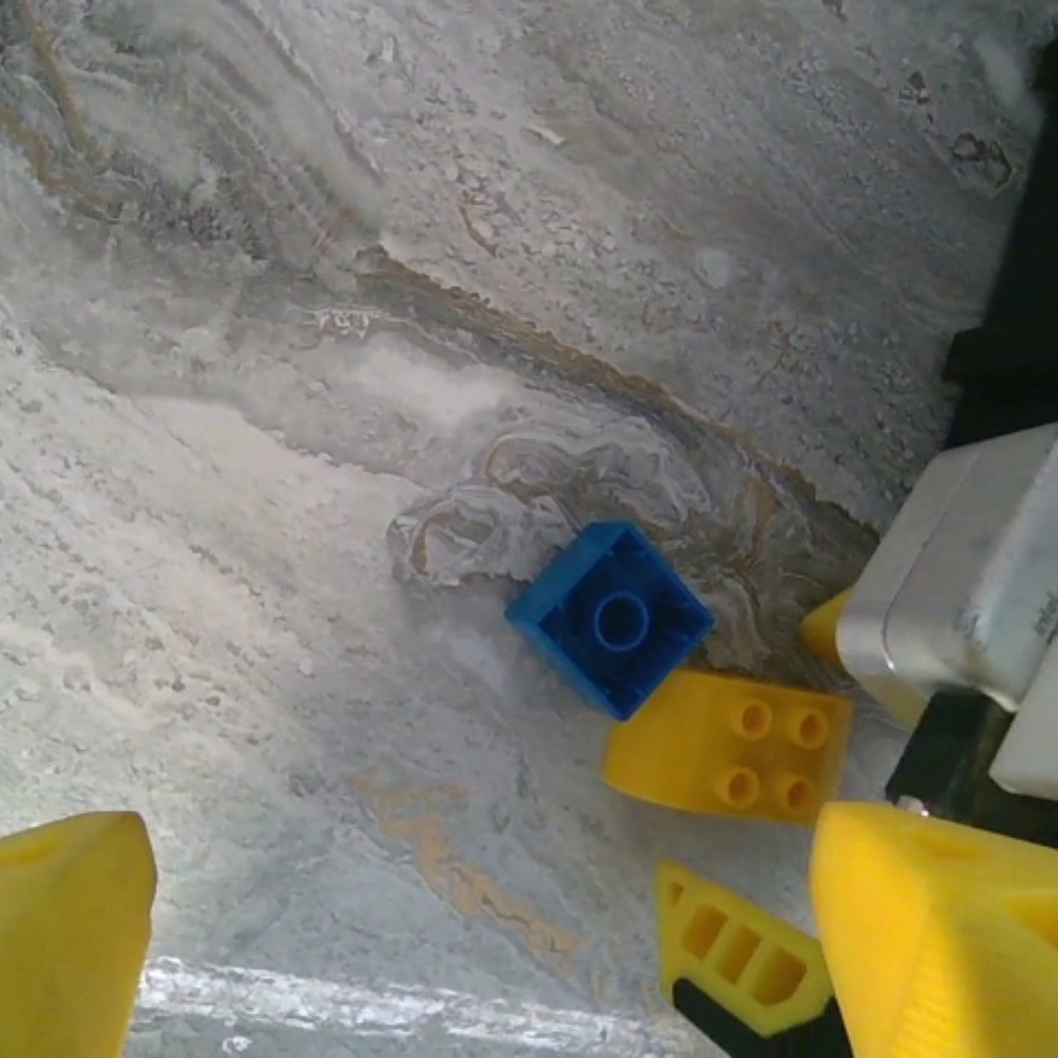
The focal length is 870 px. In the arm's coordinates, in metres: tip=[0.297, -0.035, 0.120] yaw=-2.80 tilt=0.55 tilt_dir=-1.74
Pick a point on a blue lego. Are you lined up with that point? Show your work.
Blue lego: at (609, 618)
Where the gripper would land: (340, 698)
Error right in the picture: about 0.058 m
Error up in the picture: about 0.019 m
Picture right, in the arm's axes = (cos(yaw), sin(yaw)) = (cos(-2.80), sin(-2.80)) = (-0.942, -0.335)
Picture up, in the arm's axes = (-sin(yaw), cos(yaw)) = (0.335, -0.942)
Move = error right * picture right + error up * picture up = 0.058 * (-0.942, -0.335) + 0.019 * (0.335, -0.942) = (-0.048, -0.037) m
Goal = tip + move = (0.297, -0.035) + (-0.048, -0.037) = (0.249, -0.072) m
Length of the move = sqrt((-0.048)^2 + (-0.037)^2) = 0.061 m
Lined up (within 0.02 m)? 0.061 >= 0.02, so no
